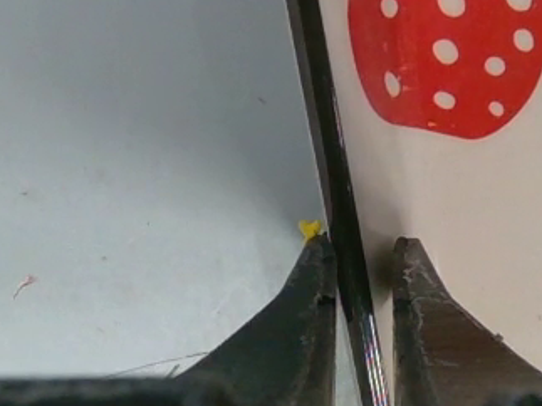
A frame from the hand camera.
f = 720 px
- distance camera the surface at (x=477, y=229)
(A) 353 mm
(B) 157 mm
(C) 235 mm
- B
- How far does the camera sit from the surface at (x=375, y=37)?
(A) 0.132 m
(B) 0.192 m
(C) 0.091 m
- A
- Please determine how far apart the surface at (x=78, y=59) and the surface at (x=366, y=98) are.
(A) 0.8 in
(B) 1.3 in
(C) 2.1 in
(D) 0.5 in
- C
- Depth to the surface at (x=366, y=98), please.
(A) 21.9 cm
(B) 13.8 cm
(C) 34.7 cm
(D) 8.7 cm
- B
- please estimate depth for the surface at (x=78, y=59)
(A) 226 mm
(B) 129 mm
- B
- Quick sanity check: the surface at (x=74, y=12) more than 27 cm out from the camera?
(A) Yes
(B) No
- B
